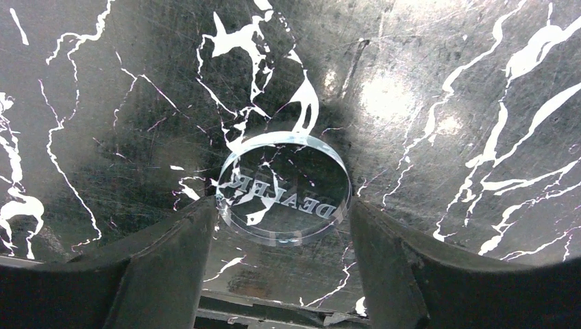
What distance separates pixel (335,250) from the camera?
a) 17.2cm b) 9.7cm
a
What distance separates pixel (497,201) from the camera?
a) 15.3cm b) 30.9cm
a
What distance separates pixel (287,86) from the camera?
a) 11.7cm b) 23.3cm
a
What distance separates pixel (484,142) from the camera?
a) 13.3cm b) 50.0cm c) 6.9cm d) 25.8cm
a
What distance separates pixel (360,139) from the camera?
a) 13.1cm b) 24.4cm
a
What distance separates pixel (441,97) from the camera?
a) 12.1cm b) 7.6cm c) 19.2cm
a
